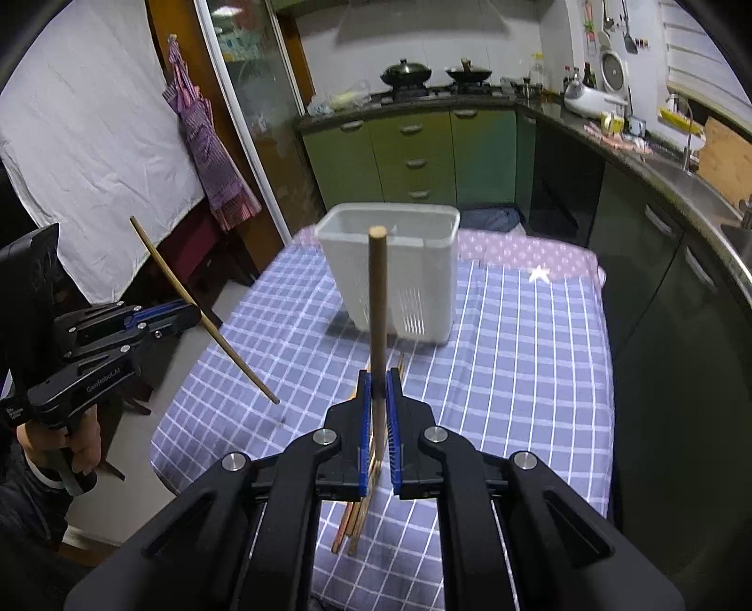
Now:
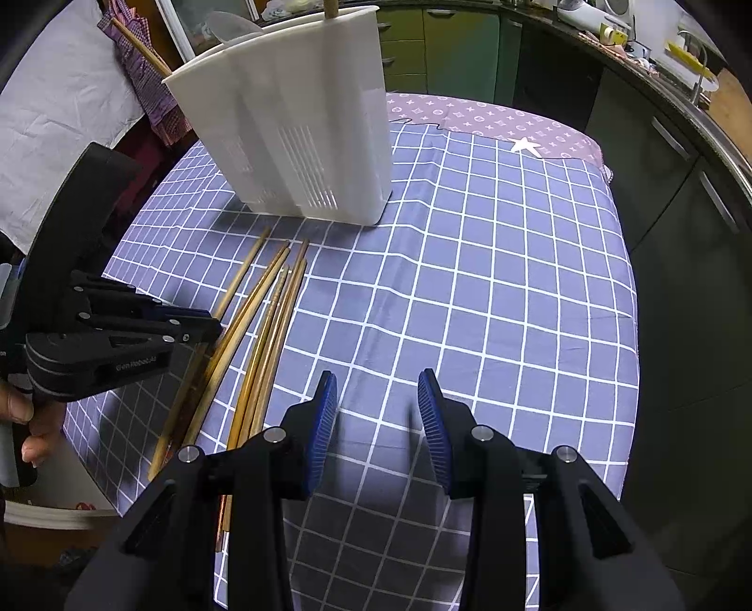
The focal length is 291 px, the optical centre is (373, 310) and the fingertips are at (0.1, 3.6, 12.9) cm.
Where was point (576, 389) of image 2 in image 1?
[564, 456]
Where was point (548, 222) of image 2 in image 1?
[551, 335]
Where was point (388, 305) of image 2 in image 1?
[456, 395]
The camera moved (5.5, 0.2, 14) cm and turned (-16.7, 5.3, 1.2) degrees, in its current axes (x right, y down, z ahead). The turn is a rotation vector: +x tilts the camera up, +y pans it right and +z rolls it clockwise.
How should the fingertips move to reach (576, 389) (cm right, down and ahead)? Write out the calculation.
Match in image 1: (564, 456)
Lens distortion: too large to triangulate
Depth ≈ 14.9 cm
Right of the camera ≈ 13.1 cm
Down from the camera ≈ 5.1 cm
Offset = (right, down, depth) - fingertips = (13.1, 5.1, 14.9) - (0.1, 3.6, 12.9) = (13.0, 1.5, 2.0) cm
Would closing now pinch that exact spot? no
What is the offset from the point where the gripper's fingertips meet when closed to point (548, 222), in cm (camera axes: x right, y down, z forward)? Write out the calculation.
Match in image 1: (551, 335)
Lens distortion: too large to triangulate
Depth ≈ 20.3 cm
Right of the camera ≈ 14.6 cm
Down from the camera ≈ -7.4 cm
Offset = (right, down, depth) - fingertips = (14.6, -7.4, 20.3) - (0.1, 3.6, 12.9) = (14.5, -11.0, 7.4) cm
Would closing now pinch that exact spot? no
